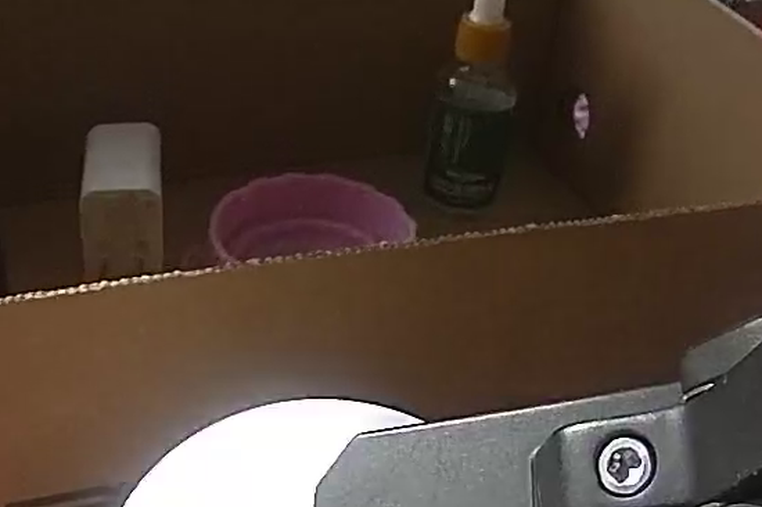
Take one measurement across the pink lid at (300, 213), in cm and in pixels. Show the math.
Actual size ≈ 6.5 cm
Edges: (209, 224), (399, 203)
Apparent size = √((399 − 209)² + (224 − 203)²) = 191 px
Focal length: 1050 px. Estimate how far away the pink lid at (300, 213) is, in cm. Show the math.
Distance from the camera = focal length × actual size / apparent size = 1050 × 6.5 / 191 = 35.7 cm
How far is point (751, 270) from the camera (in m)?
0.225
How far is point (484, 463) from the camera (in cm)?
9.1
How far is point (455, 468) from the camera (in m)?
0.093
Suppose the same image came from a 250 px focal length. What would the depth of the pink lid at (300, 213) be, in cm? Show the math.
Distance from the camera = focal length × actual size / apparent size = 250 × 6.5 / 191 = 8.5 cm
